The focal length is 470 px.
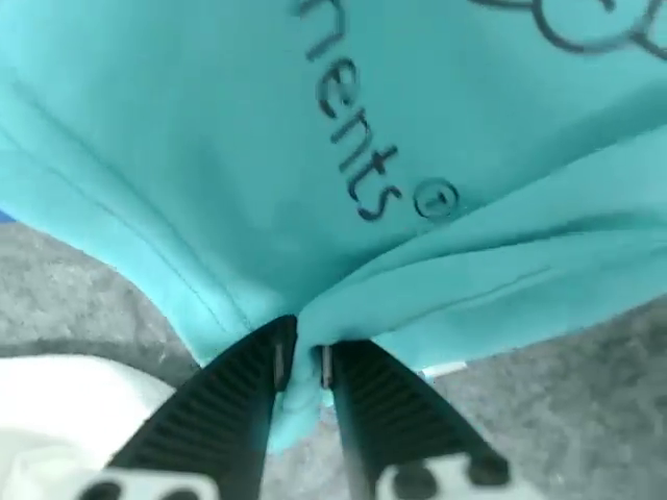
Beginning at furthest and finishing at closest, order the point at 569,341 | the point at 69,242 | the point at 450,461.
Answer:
the point at 569,341, the point at 69,242, the point at 450,461

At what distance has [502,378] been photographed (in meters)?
0.155

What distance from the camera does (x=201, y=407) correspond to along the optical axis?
0.307 ft

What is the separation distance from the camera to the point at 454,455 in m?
0.080

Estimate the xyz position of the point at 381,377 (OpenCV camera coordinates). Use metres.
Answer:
(0.011, 0.028, 0.106)

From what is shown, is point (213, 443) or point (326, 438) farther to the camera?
point (326, 438)

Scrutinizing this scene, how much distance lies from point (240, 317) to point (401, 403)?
0.200 ft

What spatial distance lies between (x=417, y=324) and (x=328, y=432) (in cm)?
6.0

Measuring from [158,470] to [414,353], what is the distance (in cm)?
7.6

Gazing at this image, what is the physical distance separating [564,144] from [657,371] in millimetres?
86

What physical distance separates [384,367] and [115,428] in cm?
10.1

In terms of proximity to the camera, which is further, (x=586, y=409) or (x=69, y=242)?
(x=586, y=409)

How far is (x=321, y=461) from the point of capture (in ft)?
0.554

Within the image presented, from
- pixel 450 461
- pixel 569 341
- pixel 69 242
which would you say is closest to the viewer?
pixel 450 461

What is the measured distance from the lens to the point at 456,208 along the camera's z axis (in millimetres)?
129

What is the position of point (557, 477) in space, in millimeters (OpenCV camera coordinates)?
(81, 82, 170)

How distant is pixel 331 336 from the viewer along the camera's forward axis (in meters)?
0.124

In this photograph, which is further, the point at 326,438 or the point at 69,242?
the point at 326,438

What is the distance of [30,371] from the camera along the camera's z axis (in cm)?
15.1

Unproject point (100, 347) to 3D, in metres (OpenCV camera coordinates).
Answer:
(-0.074, 0.031, 0.151)

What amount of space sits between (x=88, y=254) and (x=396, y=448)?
0.096 m

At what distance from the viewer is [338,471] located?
0.559 feet

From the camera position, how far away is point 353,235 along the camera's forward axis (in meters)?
0.134
